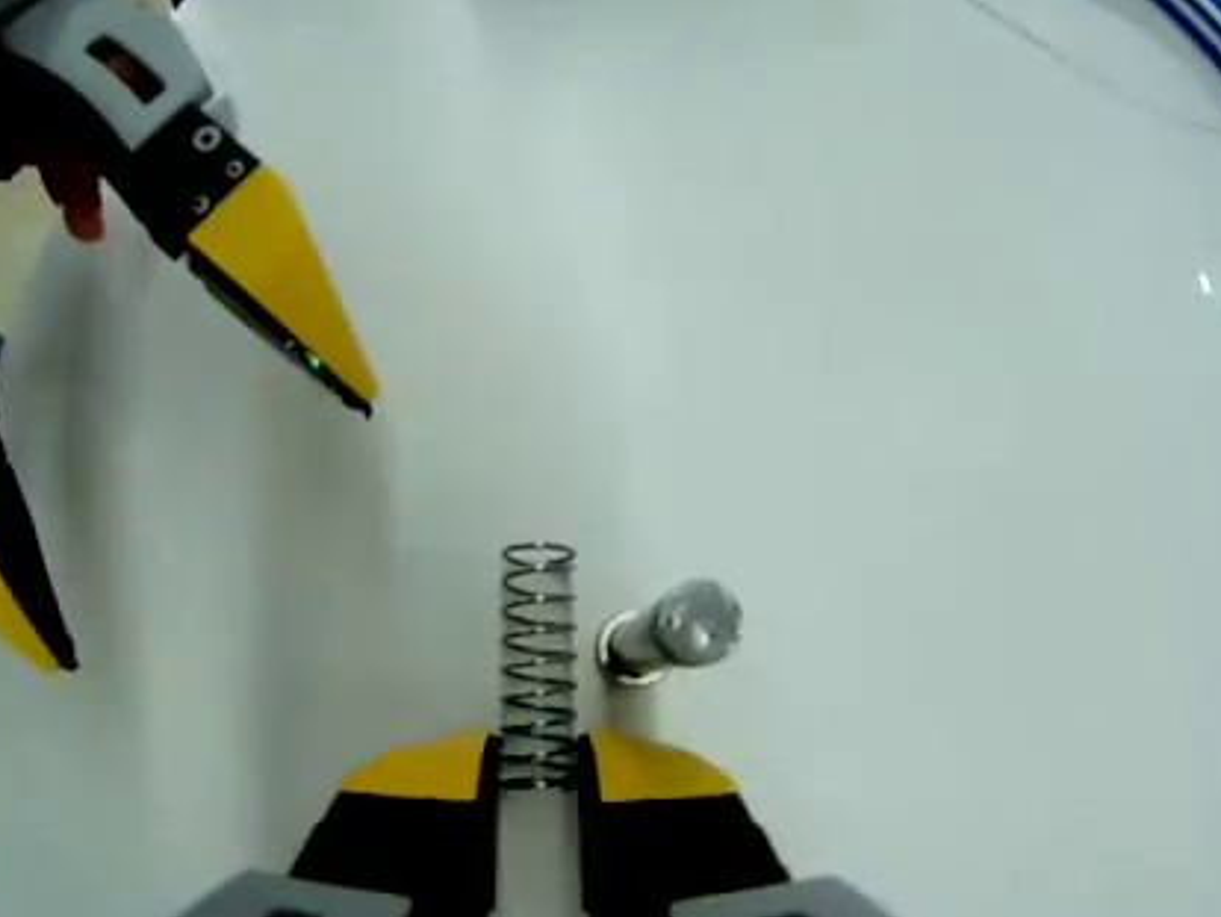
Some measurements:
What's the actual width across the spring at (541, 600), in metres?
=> 0.015 m
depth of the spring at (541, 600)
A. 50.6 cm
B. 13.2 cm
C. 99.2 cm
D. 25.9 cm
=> B
